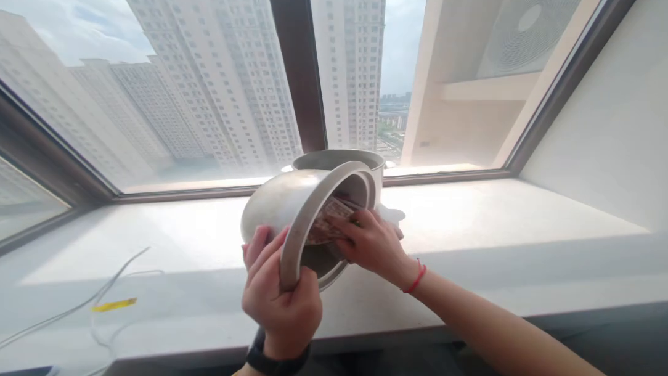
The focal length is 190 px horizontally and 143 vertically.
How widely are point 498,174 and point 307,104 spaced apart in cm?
75.5

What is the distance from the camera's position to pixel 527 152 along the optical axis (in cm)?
62.4

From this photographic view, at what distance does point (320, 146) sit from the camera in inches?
22.91

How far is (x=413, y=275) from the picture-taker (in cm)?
24.0

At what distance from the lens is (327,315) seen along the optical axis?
0.29 m

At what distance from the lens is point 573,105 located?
0.50 metres

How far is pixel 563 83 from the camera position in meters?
0.49

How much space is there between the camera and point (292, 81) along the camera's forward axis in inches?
18.59

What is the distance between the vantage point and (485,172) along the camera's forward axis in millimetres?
707

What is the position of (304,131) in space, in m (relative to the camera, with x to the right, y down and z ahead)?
(-0.081, -0.211, 0.549)

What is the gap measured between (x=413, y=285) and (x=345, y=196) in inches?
8.36

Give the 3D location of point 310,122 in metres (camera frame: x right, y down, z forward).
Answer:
(-0.064, -0.239, 0.533)

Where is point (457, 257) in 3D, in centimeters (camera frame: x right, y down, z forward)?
(25.5, 19.0, 37.6)

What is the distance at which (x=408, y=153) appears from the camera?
1.55 m
